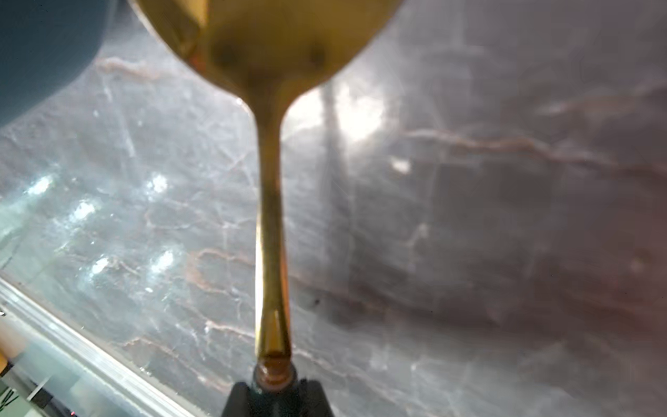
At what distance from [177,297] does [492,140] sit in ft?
0.41

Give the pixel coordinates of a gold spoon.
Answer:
(269, 2)

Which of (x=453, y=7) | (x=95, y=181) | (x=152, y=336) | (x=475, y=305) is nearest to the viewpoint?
(x=453, y=7)

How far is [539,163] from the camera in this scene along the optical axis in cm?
5.9

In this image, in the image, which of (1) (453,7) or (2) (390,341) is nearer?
(1) (453,7)

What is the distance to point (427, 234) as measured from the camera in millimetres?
73

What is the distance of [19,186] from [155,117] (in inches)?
4.25

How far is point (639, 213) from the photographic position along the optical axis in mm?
58

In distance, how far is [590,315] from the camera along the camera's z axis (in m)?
0.07

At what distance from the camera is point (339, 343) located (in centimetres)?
10.9

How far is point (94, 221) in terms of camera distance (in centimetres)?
12.4

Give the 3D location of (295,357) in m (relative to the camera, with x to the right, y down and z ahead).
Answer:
(-0.014, 0.049, 0.126)

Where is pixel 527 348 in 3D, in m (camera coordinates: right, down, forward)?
(0.039, 0.027, 0.082)

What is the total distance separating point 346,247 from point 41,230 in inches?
6.32

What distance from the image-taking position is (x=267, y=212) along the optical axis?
0.228 feet

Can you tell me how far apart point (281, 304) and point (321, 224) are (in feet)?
0.06

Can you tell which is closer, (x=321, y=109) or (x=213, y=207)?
(x=321, y=109)

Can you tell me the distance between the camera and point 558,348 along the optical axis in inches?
3.13
